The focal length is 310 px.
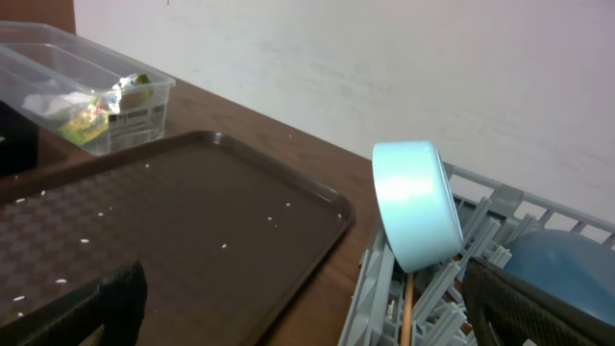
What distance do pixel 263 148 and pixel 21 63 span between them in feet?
1.137

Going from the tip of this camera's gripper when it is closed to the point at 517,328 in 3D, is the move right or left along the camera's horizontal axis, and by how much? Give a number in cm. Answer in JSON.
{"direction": "right", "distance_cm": 5.0}

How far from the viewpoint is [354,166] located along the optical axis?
58.9cm

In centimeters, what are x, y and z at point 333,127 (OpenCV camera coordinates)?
(6.0, -9.0, 64.5)

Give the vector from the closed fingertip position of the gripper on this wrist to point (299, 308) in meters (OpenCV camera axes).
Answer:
(-0.005, 0.094, 0.199)

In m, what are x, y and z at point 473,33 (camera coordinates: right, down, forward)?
(0.269, -0.220, 0.494)

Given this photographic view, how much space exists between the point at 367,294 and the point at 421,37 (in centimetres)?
45.6

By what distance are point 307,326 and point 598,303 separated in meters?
0.235

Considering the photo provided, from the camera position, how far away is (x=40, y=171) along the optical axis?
0.365 meters

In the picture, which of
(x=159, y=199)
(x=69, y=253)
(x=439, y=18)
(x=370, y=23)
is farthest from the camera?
(x=370, y=23)

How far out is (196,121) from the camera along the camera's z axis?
588 mm

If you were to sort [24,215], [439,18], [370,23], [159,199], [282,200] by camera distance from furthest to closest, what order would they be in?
1. [370,23]
2. [439,18]
3. [282,200]
4. [159,199]
5. [24,215]

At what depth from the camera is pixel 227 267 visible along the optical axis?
310 mm

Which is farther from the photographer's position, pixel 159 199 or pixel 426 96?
pixel 426 96

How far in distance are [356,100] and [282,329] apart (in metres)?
0.450

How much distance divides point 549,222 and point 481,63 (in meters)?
0.268

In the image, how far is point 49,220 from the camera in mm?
303

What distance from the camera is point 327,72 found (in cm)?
61.3

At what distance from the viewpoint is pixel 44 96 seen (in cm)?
40.4

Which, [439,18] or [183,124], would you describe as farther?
[183,124]

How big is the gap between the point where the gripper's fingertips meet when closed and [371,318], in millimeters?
109

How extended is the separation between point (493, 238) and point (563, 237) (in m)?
0.064

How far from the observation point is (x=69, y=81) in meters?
0.366

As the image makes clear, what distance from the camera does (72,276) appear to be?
0.260 meters

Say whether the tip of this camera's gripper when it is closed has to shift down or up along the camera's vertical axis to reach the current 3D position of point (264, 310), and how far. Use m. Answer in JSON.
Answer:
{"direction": "down", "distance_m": 0.091}

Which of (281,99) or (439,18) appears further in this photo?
(281,99)

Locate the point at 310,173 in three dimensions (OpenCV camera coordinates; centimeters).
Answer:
(1.0, 0.4, 52.5)
